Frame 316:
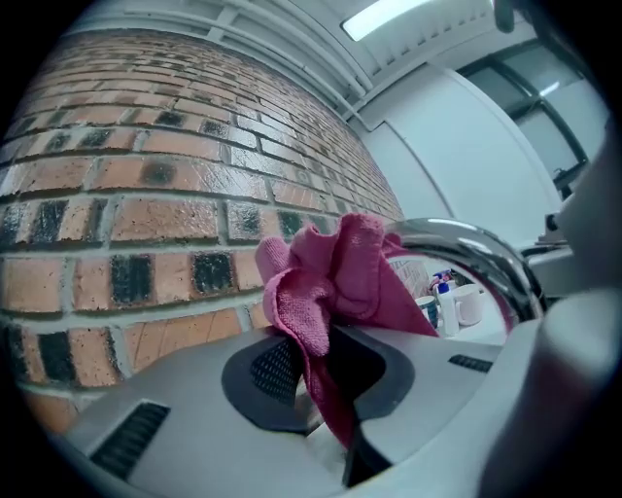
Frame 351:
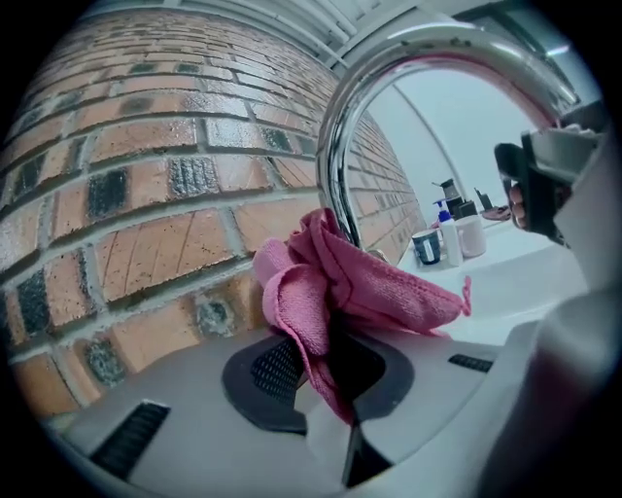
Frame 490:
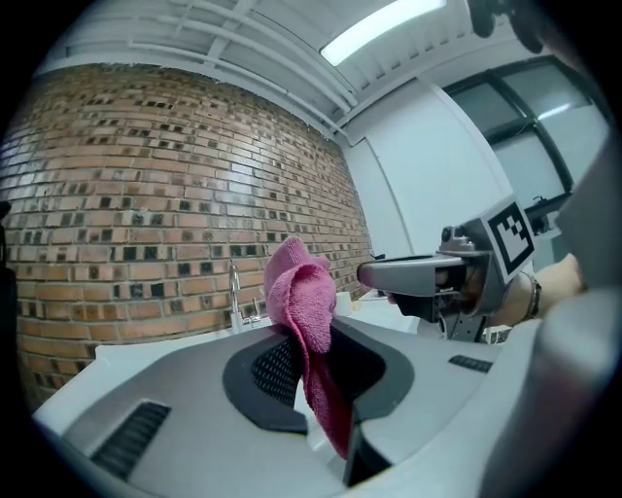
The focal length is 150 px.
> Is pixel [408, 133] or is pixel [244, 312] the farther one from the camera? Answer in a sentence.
I think pixel [408, 133].
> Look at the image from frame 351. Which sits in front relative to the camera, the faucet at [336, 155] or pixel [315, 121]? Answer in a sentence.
That's the faucet at [336, 155].
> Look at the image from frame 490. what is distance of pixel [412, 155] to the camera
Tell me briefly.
About 122.4 centimeters from the camera.
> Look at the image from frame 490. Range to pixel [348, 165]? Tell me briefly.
Roughly 177.4 centimeters from the viewpoint.
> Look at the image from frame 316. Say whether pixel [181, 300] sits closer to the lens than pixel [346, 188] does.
Yes.
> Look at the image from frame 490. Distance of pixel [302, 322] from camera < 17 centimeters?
Yes.
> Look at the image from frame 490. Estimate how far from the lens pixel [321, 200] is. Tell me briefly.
109.1 centimeters.
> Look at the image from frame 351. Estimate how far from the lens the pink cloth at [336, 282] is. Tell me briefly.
9.5 centimeters.
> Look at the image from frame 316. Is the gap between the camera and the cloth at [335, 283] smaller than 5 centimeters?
No.
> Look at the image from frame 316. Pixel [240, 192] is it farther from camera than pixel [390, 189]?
No.
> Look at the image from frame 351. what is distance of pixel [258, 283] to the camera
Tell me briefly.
12.5 centimeters.
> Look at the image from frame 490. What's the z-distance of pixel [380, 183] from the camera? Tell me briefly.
Roughly 149.1 centimeters from the viewpoint.
